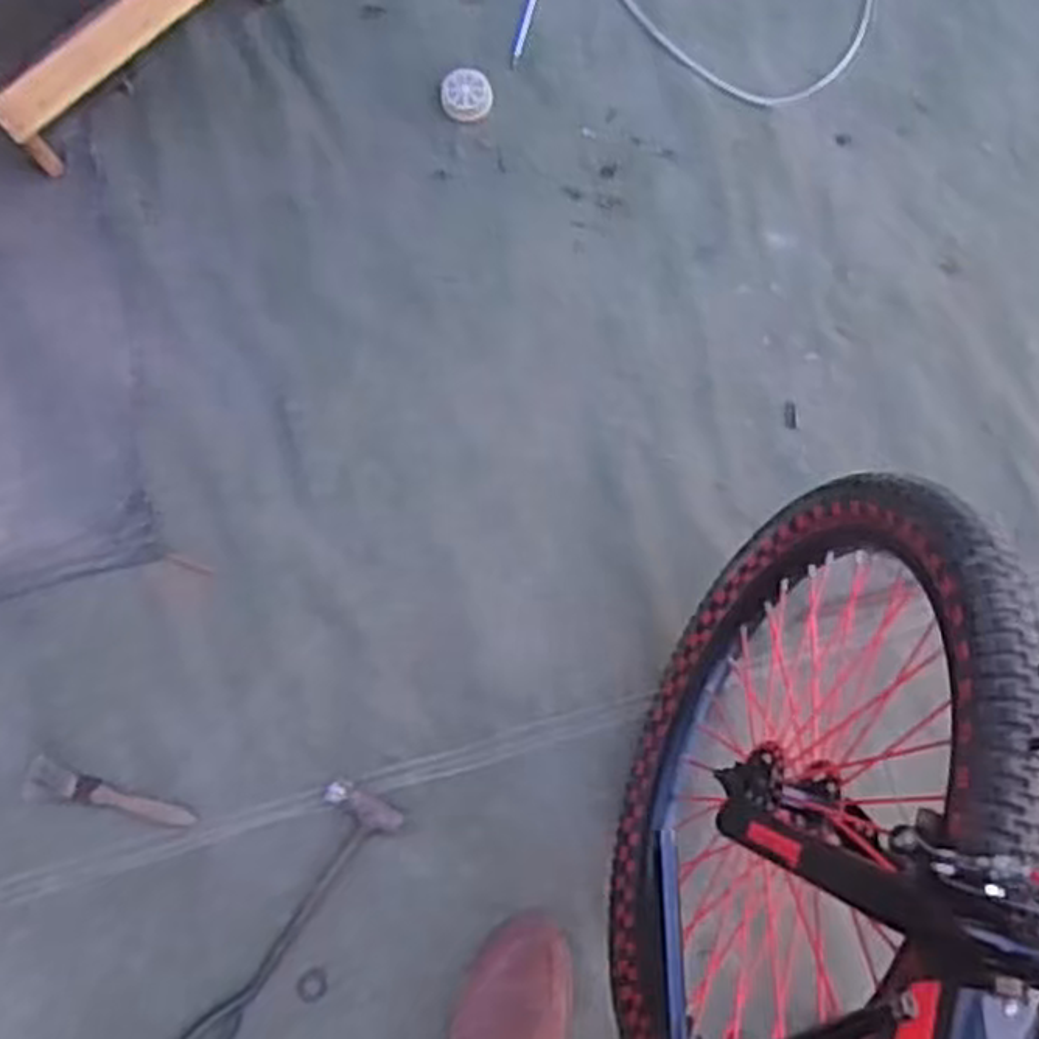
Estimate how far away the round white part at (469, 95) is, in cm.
113.6
